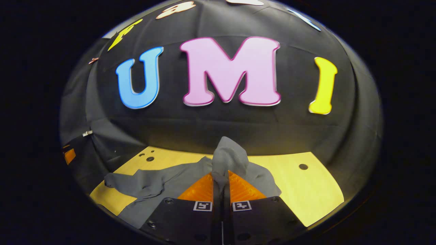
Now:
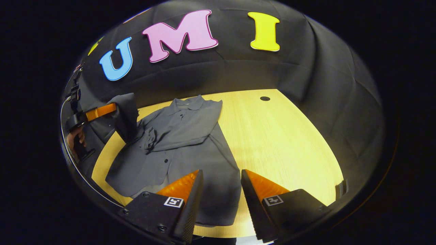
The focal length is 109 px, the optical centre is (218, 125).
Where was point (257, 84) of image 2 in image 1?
[294, 149]
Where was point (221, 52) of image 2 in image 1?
[277, 113]
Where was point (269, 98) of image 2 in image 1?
[307, 167]
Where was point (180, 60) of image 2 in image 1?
[226, 113]
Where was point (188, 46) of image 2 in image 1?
[242, 95]
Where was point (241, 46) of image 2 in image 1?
[299, 108]
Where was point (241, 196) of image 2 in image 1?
out of view
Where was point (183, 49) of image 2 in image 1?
[234, 98]
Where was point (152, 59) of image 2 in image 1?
[187, 99]
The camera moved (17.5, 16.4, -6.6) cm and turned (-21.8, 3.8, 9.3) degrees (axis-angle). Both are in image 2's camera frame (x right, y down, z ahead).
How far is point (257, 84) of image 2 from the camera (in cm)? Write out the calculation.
In image 1: (294, 149)
Lens distortion: too large to triangulate
Depth by eye ~ 57.8 cm
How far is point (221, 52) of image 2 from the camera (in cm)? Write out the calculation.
In image 1: (277, 113)
Lens distortion: too large to triangulate
Depth by eye ~ 41.3 cm
